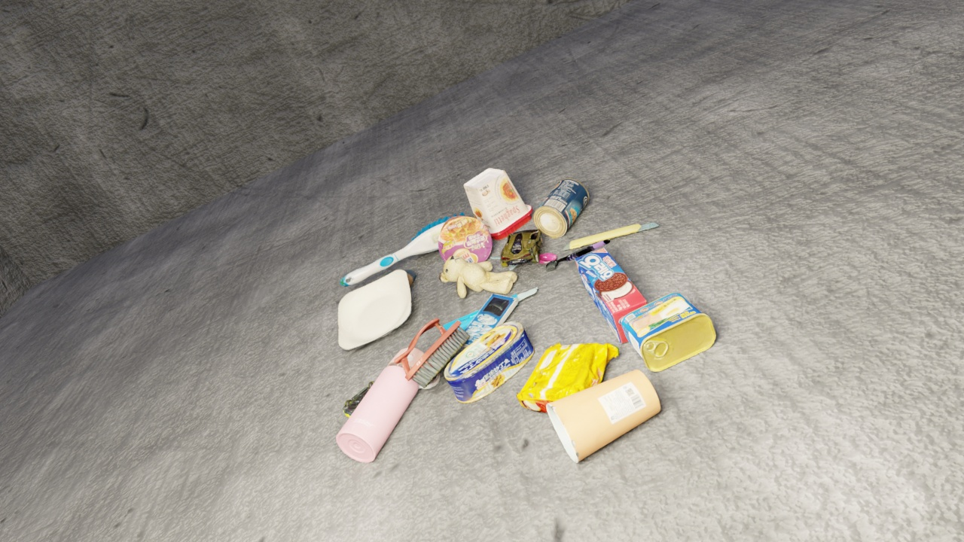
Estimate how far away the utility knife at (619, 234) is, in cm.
127.4
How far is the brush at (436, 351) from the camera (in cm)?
108.5
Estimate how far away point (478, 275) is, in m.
1.273
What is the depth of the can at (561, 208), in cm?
139.0
